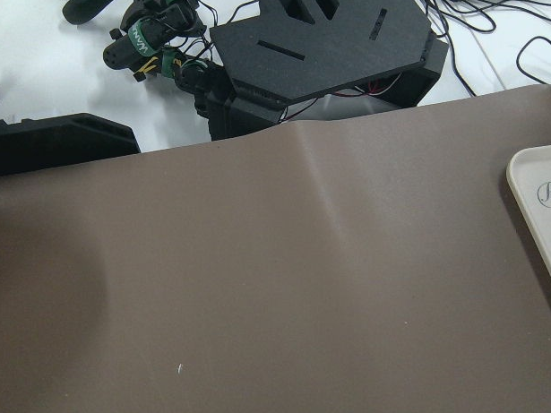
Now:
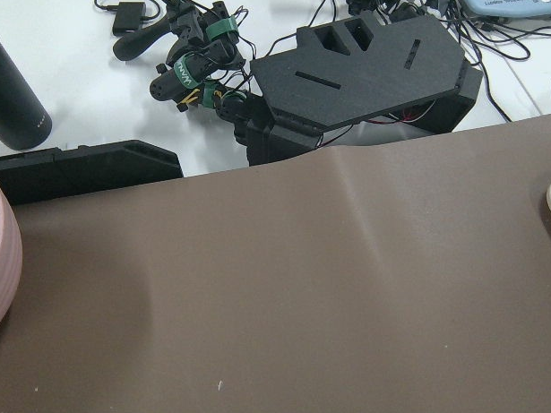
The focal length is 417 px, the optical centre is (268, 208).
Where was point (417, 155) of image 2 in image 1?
[381, 130]
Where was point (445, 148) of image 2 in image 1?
[409, 123]
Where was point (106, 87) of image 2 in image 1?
[56, 53]
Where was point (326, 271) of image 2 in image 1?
[288, 250]
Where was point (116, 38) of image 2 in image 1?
[66, 0]
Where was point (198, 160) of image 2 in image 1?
[158, 134]
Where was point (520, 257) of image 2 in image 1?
[479, 233]
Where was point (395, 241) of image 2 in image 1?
[358, 218]
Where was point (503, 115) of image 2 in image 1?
[467, 89]
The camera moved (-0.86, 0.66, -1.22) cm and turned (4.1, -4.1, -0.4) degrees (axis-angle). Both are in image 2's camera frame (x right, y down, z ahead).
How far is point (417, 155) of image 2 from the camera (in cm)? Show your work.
Match in image 1: (381, 130)
Lens distortion: small
Without the rotation = (381, 130) rotated by (-4.1, 4.1, 0.4) degrees = (413, 160)
Disparity in y = 160 - 155 = 5 px, too small to triangulate
Estimated depth ≈ 44.4 cm
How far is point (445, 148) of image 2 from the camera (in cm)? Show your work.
Match in image 1: (409, 123)
Lens distortion: small
Without the rotation = (409, 123) rotated by (-4.1, 4.1, 0.4) degrees = (442, 153)
Disparity in y = 153 - 148 = 5 px, too small to triangulate
Estimated depth ≈ 44.9 cm
